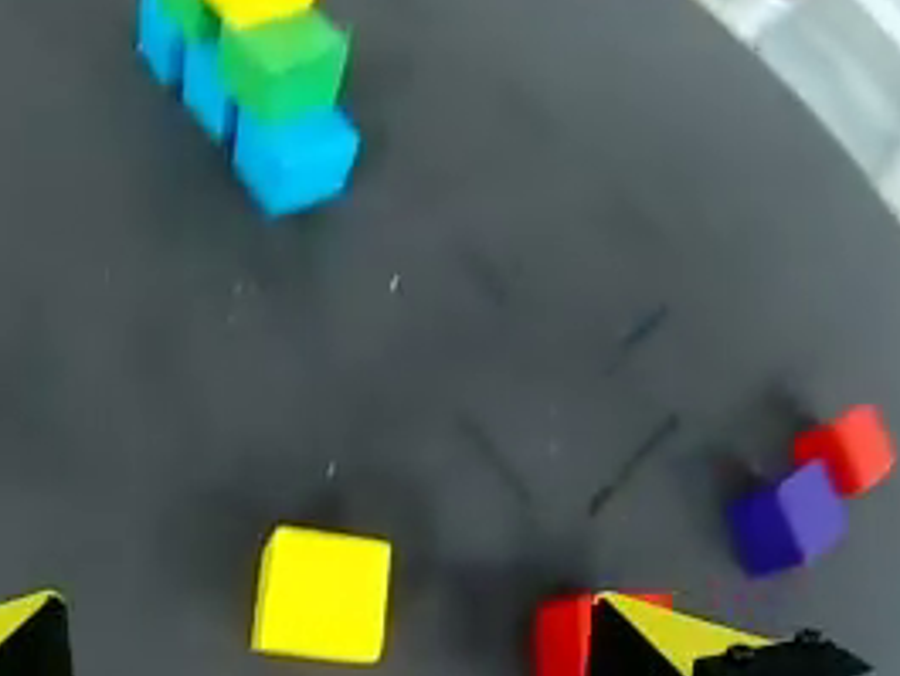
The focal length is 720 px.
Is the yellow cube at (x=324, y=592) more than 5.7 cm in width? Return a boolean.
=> False
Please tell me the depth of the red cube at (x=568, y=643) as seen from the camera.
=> 18.1 cm.
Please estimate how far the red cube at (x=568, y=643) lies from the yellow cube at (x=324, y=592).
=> 7.2 cm.
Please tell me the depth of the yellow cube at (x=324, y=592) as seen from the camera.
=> 16.7 cm.
